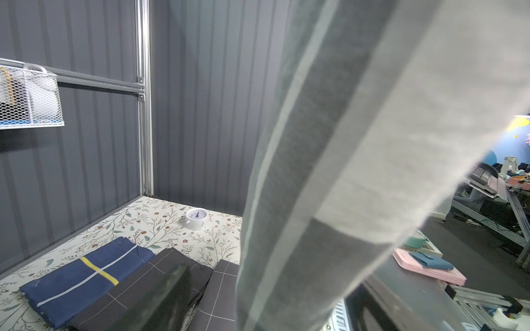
<question>What's the z-distance of the grey cloth @ column 214, row 316 from the camera?
Options: 11.3 in | 5.5 in | 7.9 in | 16.2 in</question>
<answer>16.2 in</answer>
<question>sideways move needed to align with the grey cloth @ column 214, row 316?
Options: left: 4.4 in | right: 4.4 in</question>
<answer>left: 4.4 in</answer>
<question>Where does the grey cloth @ column 214, row 316 lie vertically with respect to the gripper's line of approach, according to the wrist camera?
Options: down: 14.9 in | up: 14.9 in</question>
<answer>down: 14.9 in</answer>
